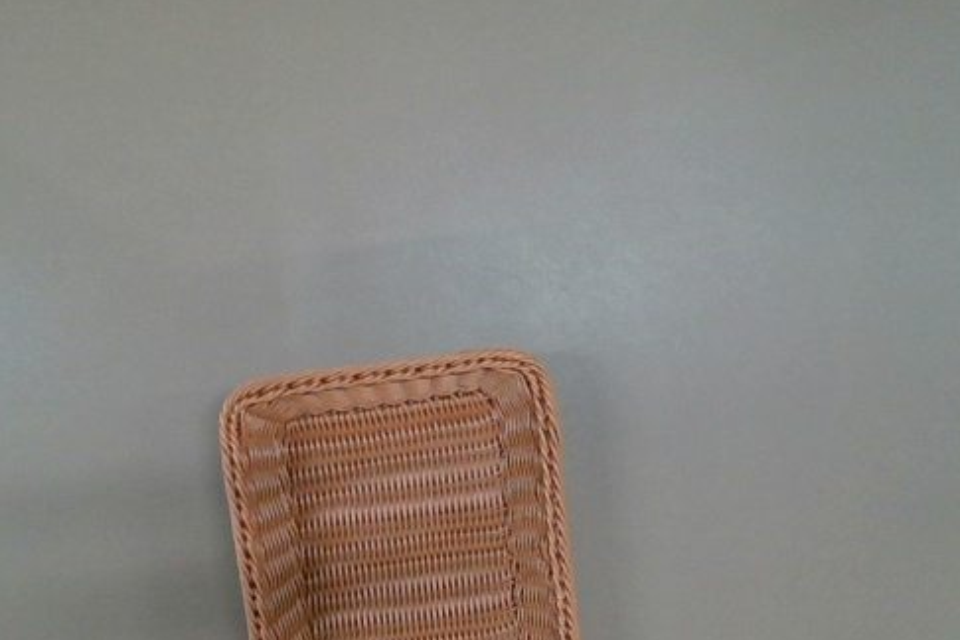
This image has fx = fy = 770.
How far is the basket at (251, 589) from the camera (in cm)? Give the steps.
Actual size ≈ 24.3 cm
Opposite edges: (246, 606), (570, 563)
Size in the image = √((570 − 246)² + (606 − 563)²) = 327 px
Depth = focal length × actual size ÷ size in the image = 770 × 24.3 ÷ 327 = 57.2 cm
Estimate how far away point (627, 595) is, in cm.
63.3
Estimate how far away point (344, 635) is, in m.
0.630
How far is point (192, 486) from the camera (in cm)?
62.0
